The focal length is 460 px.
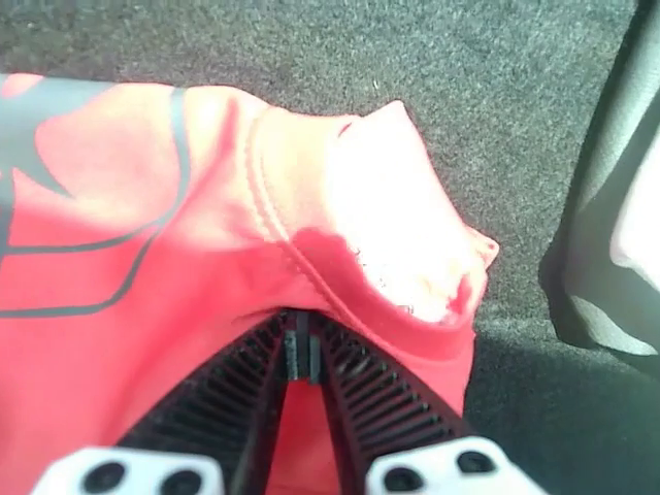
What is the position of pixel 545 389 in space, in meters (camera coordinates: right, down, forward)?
(0.073, 0.051, 0.167)

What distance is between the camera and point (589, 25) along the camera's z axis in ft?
0.455

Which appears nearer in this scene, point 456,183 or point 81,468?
point 81,468

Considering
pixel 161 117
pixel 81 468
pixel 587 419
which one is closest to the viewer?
pixel 81 468

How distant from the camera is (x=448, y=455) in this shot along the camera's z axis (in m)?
0.077

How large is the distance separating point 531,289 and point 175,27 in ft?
0.452

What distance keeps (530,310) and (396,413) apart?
0.286 ft

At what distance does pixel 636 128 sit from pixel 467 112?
0.153 ft

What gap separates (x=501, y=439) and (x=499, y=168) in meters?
0.099

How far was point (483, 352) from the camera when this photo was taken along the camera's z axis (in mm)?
162

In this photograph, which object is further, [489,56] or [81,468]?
[489,56]

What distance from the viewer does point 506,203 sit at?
0.151 metres

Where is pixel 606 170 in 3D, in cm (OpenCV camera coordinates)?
(7.9, -2.3, 13.8)

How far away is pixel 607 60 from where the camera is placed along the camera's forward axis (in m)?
0.141

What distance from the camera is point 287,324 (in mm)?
127

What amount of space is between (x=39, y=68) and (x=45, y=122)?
0.017 meters

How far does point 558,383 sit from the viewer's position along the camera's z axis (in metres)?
0.167

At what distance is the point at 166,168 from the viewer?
0.133 metres

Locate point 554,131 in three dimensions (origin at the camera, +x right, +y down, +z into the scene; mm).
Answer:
(67, -36, 146)

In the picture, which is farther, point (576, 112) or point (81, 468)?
point (576, 112)

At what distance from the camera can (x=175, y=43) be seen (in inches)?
5.31

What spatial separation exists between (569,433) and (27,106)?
8.20 inches

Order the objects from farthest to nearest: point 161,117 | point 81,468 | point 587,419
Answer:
point 587,419
point 161,117
point 81,468
